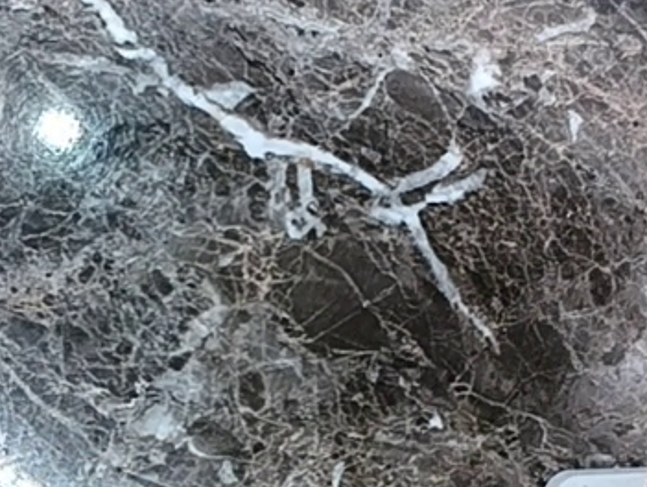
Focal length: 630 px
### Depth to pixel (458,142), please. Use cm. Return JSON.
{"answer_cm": 17.8}

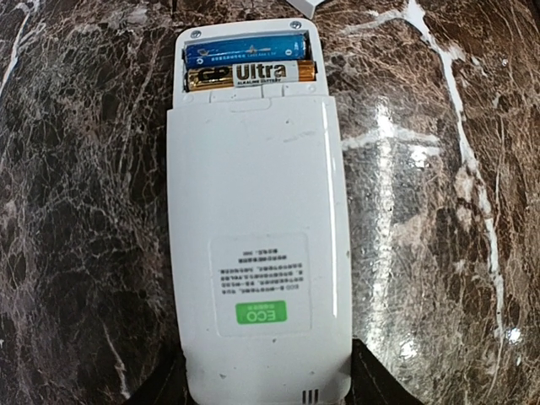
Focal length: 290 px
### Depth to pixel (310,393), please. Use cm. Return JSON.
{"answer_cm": 7.9}

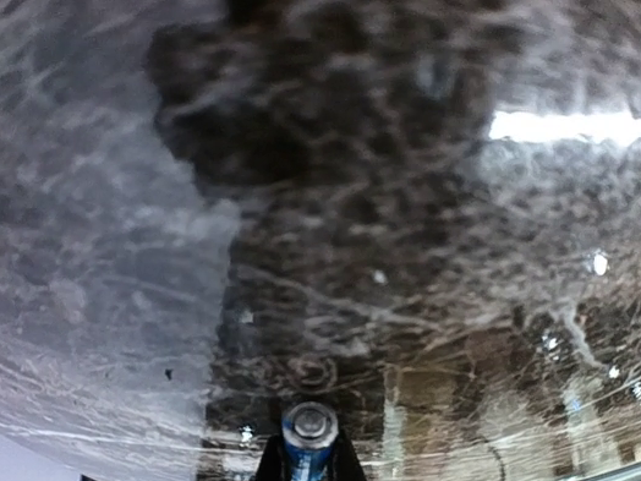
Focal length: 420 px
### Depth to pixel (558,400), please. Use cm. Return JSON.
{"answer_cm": 8.5}

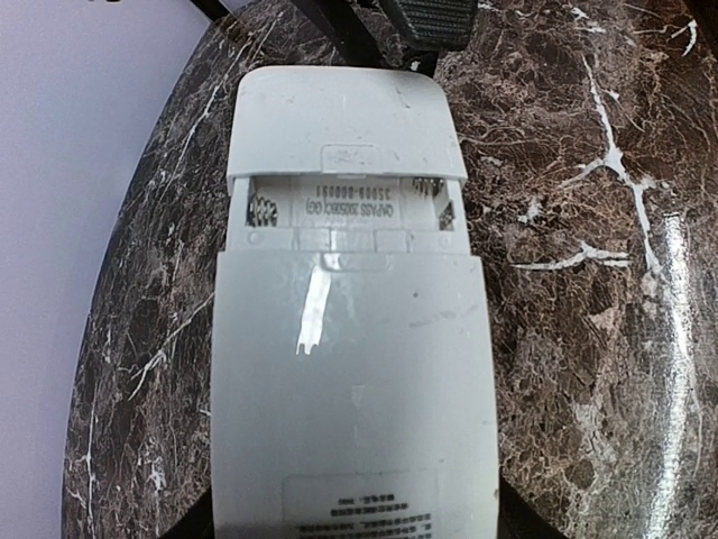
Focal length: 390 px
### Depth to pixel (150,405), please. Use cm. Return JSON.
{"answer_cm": 32.8}

